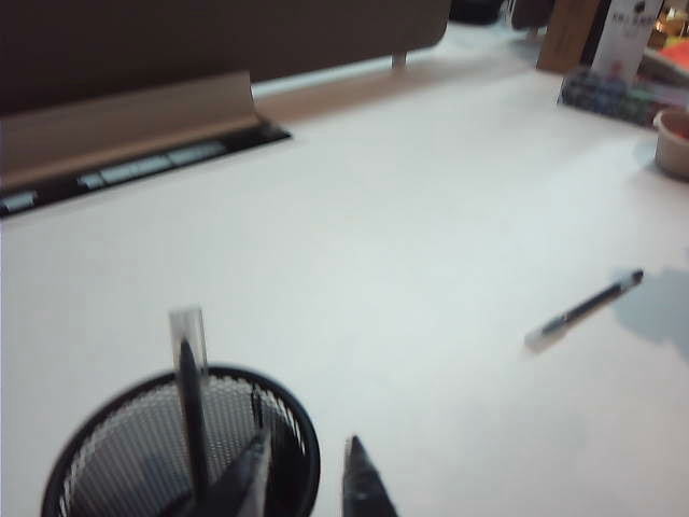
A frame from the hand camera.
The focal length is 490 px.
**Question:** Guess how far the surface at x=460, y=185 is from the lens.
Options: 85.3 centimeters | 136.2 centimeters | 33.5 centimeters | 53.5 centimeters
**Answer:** 53.5 centimeters

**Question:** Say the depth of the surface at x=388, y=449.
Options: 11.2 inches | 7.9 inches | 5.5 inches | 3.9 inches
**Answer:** 11.2 inches

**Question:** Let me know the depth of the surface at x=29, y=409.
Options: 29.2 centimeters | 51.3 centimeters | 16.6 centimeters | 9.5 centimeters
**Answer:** 29.2 centimeters

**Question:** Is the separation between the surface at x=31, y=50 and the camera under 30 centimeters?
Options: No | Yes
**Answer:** No

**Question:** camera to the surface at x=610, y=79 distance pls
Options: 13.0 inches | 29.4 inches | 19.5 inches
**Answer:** 29.4 inches

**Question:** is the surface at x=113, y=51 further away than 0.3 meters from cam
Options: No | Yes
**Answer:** Yes

